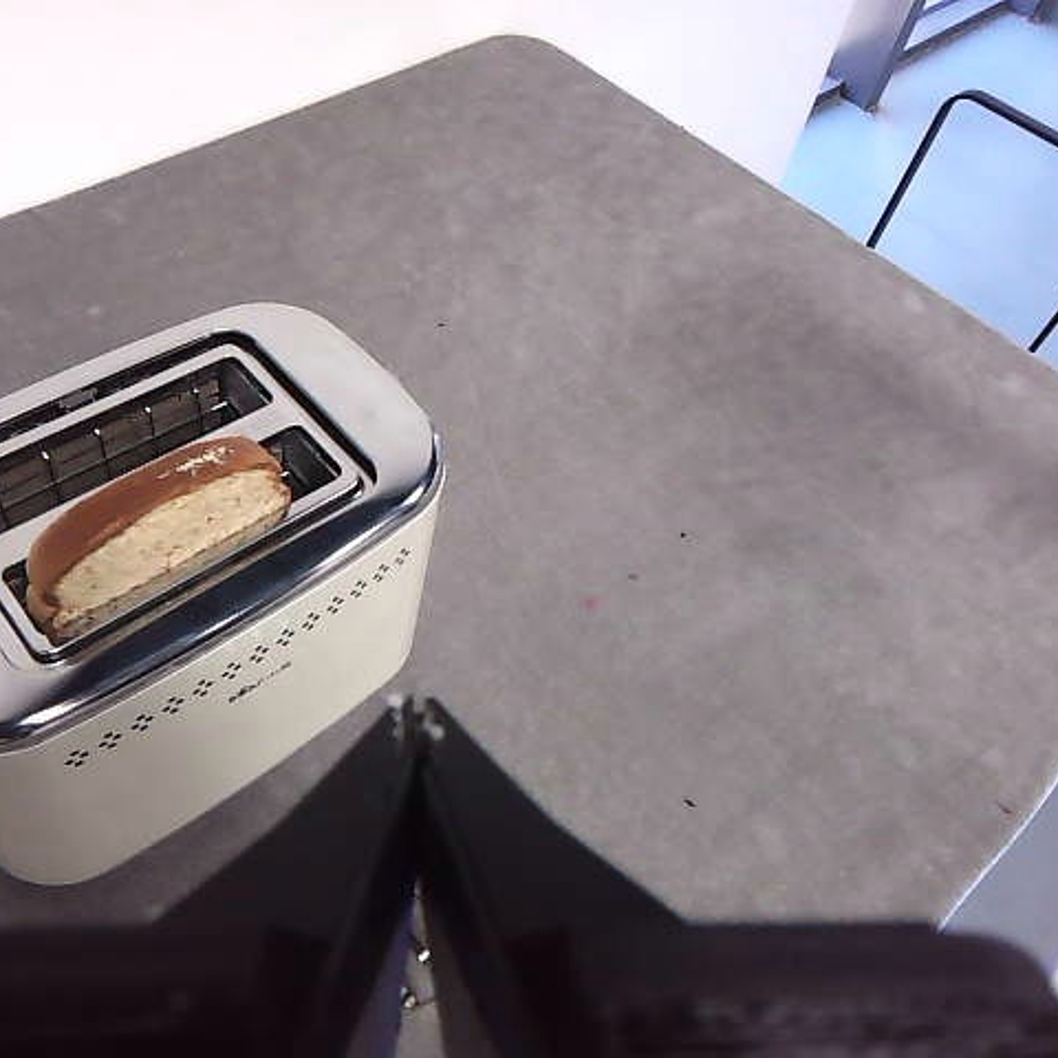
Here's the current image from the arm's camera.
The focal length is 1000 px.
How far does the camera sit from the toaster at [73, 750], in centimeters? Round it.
38 cm
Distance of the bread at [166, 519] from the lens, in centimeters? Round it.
36 cm
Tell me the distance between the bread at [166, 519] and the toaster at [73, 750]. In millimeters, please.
98 mm
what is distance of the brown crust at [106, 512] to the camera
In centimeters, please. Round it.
36 cm
